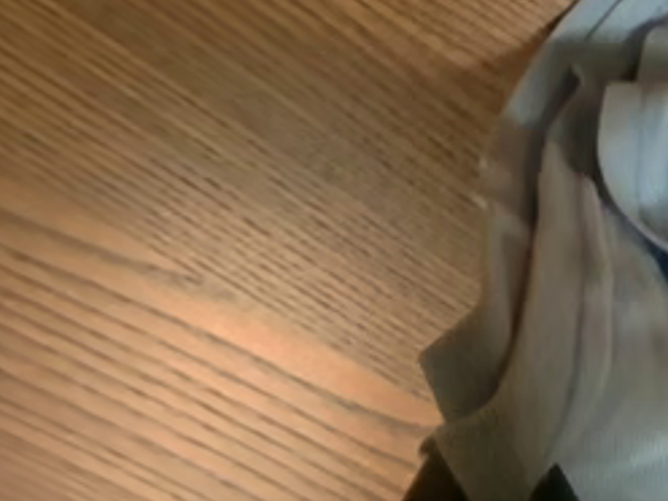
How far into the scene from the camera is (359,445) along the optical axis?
281 millimetres

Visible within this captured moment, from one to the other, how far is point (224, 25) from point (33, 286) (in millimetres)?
98

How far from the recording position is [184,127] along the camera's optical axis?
244mm

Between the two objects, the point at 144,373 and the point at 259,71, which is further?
the point at 144,373

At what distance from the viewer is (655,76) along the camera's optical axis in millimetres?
194

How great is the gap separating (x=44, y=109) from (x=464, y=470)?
0.192 m

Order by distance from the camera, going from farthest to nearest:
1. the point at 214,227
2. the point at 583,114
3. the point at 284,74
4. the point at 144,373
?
the point at 144,373 → the point at 214,227 → the point at 284,74 → the point at 583,114

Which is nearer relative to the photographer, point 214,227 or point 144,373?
point 214,227

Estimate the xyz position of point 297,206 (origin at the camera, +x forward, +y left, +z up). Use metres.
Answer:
(0.249, 0.009, 0.013)

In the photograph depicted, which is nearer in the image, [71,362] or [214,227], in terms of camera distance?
[214,227]

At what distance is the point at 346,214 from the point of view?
9.76 inches

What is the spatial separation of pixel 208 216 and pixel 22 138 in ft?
0.173

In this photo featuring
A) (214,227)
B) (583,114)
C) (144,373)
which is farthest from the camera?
(144,373)

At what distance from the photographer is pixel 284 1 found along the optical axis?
8.88 inches

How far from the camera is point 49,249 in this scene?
0.874 ft

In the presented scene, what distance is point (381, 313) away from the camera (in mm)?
260

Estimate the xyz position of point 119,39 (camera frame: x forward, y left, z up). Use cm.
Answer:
(23.7, 5.4, 5.5)

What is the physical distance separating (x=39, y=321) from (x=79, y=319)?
0.039 feet

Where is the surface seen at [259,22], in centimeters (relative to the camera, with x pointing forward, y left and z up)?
(22.9, 1.8, 5.9)

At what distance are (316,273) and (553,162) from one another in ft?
0.263

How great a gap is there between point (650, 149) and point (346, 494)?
0.511 ft

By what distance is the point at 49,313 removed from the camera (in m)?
0.276

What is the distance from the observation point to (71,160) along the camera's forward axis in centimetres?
25.3
